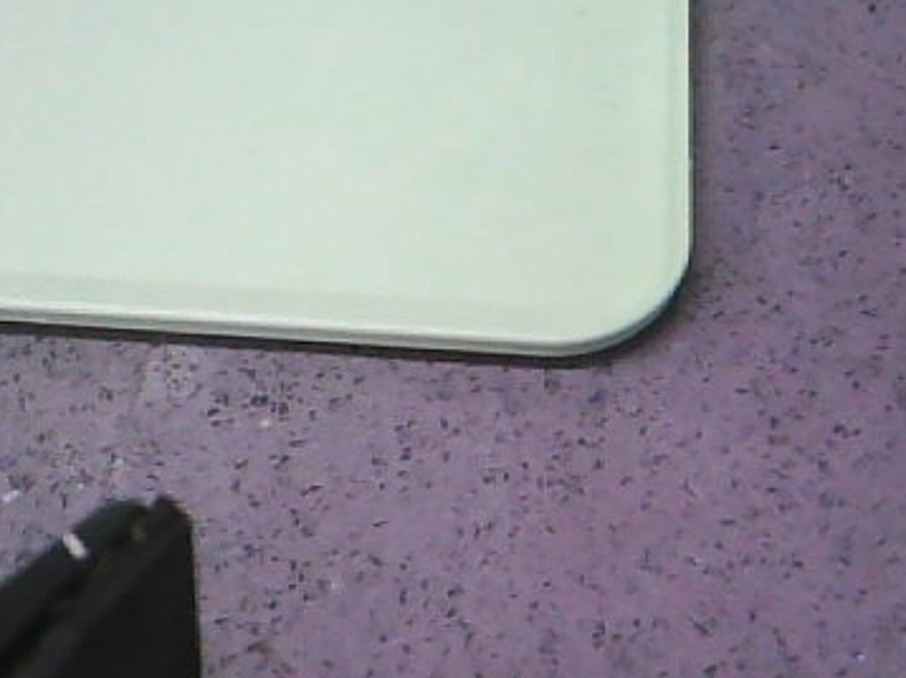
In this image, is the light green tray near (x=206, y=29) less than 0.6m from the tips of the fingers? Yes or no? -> Yes
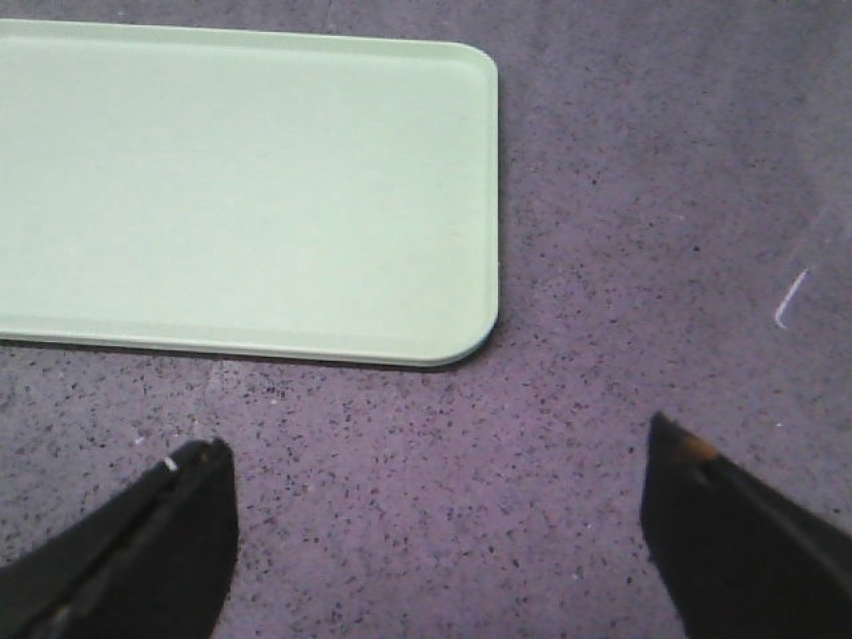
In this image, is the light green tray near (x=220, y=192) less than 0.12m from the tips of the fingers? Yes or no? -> No
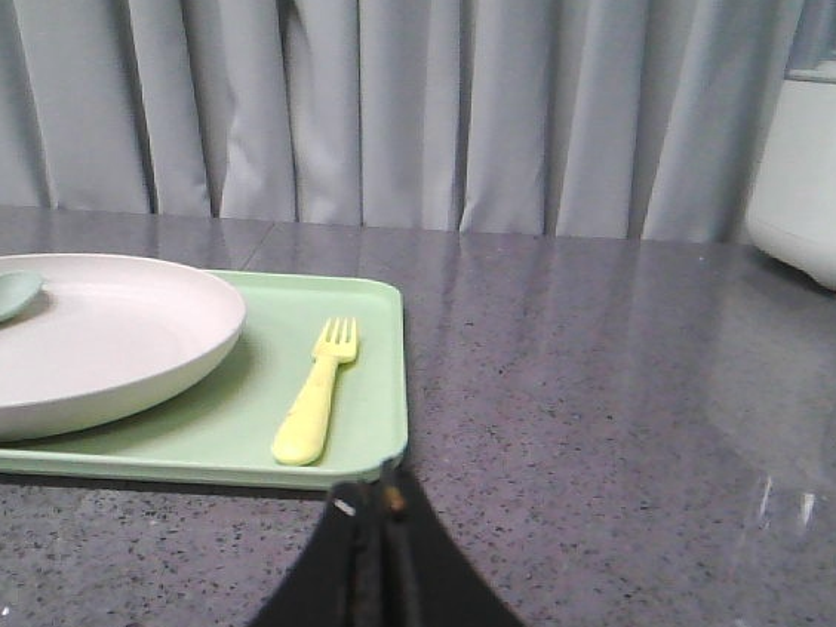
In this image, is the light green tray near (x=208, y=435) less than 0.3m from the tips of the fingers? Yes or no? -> Yes
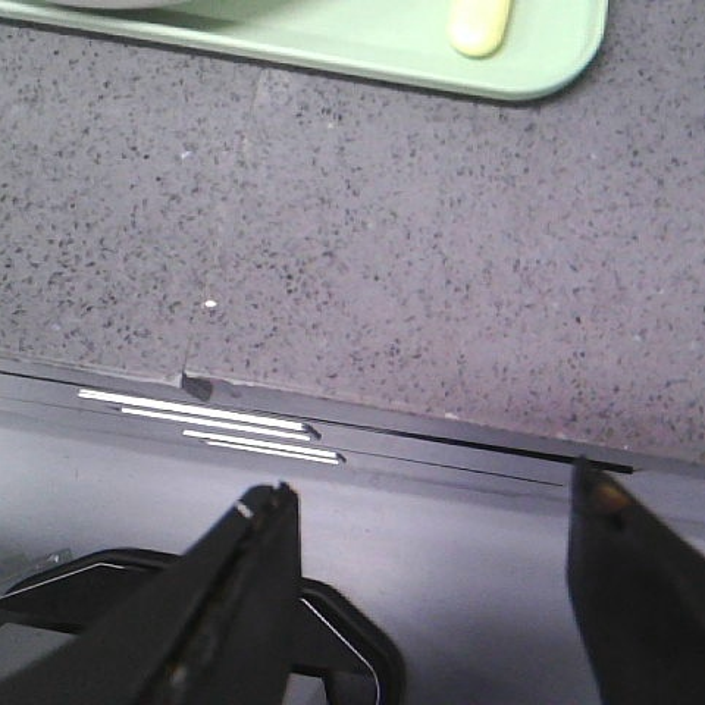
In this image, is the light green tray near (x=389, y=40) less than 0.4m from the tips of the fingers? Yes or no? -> Yes
